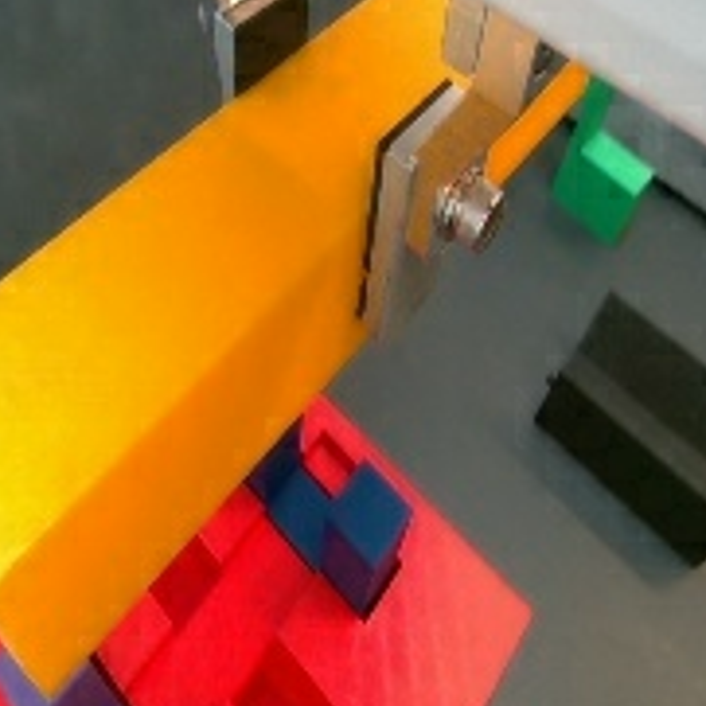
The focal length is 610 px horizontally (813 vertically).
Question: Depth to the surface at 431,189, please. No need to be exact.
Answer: Around 13 cm.

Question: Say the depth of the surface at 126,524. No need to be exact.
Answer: Around 11 cm.

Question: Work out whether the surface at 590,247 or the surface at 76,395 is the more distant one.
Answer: The surface at 590,247.

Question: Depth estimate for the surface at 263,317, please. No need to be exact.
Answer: Around 12 cm.

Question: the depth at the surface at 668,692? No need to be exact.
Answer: Around 38 cm.

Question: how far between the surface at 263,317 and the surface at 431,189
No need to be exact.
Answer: Around 4 cm.

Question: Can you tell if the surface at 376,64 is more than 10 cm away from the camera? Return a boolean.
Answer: True

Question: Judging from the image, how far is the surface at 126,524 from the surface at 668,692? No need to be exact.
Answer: Around 37 cm.

